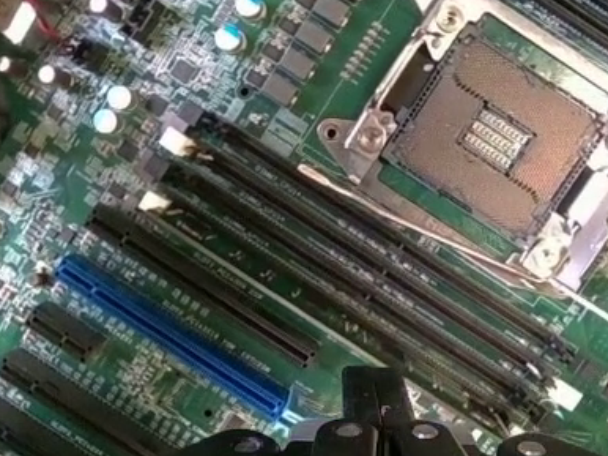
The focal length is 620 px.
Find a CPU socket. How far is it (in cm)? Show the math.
Position in the image: (500, 133)
Edges: (434, 231), (561, 39)
Apparent span = √((561 − 434)² + (231 − 39)²) = 230 px
Physical span ≈ 7.6 cm
Distance from the camera = focal length × physical span ÷ apparent span = 620 × 7.6 ÷ 230 = 20.5 cm
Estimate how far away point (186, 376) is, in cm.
22.0
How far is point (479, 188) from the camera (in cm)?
20.7
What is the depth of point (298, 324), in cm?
21.5
